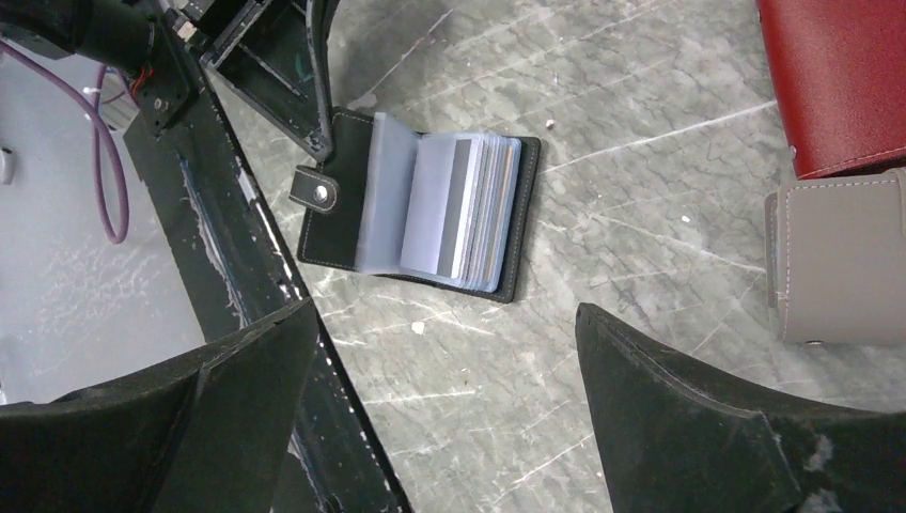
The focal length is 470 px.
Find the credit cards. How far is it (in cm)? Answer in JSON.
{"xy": [470, 203], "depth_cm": 28.8}
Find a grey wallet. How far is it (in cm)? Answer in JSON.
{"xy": [839, 257], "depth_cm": 19.5}
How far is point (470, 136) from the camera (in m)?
0.292
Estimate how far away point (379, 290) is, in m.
0.339
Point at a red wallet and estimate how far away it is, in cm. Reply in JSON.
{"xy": [844, 75], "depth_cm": 20.4}
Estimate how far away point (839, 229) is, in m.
0.194
